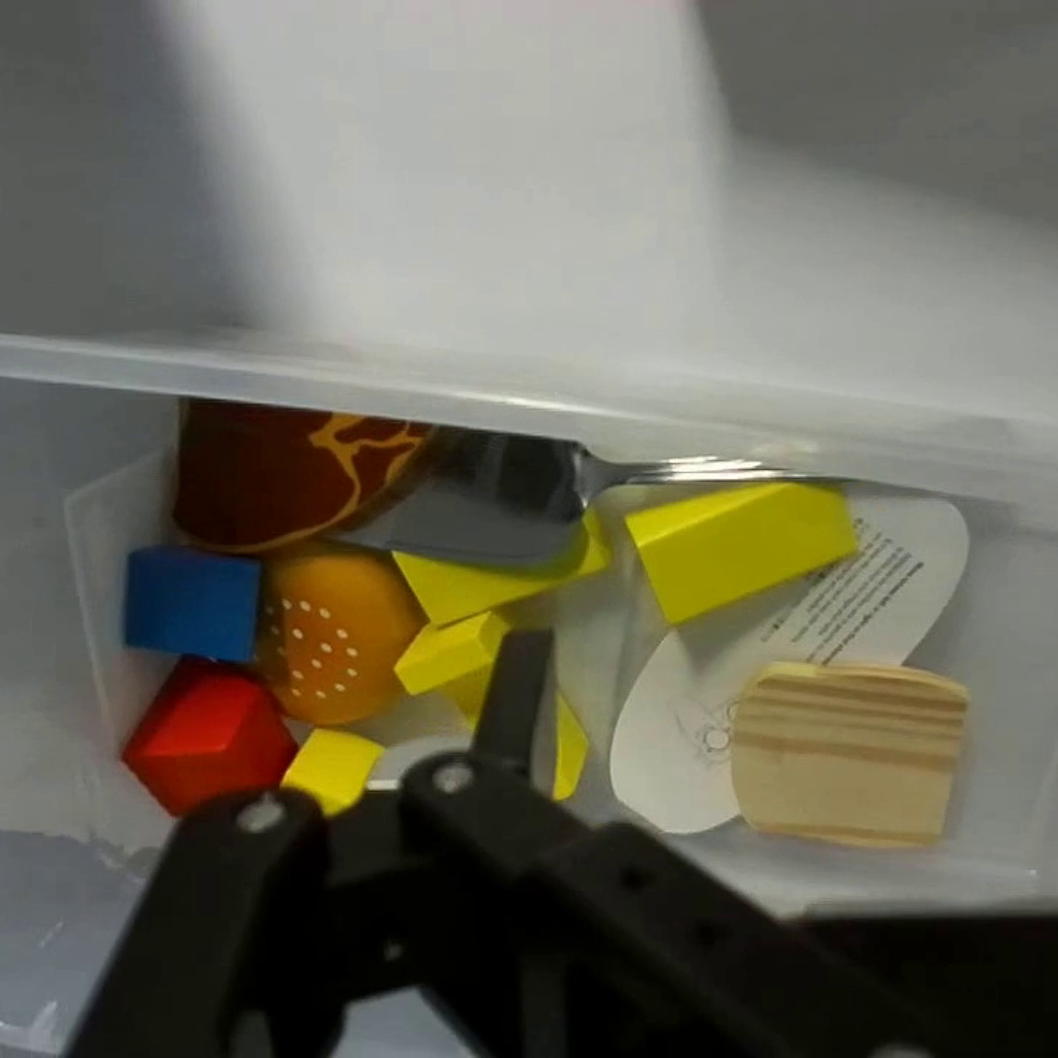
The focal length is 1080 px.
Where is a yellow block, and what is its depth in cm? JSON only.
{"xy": [732, 541], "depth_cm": 28.9}
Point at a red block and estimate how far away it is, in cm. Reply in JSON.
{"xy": [209, 747], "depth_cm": 30.7}
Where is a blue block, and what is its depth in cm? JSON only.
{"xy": [190, 585], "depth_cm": 30.2}
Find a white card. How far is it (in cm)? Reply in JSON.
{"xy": [850, 614], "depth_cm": 31.6}
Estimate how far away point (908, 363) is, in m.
0.303
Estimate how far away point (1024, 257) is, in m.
0.287
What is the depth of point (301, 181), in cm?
29.9
